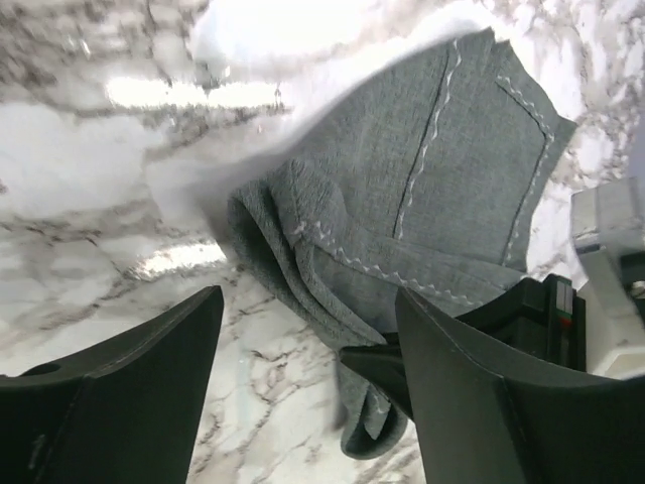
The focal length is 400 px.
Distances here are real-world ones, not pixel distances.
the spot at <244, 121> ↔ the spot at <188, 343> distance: 11.3 cm
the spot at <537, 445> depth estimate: 5.7 cm
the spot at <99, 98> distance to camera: 14.8 cm
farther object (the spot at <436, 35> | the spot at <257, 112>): the spot at <436, 35>
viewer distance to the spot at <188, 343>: 11.3 cm
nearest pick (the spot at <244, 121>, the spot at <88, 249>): the spot at <88, 249>
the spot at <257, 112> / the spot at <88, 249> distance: 9.6 cm
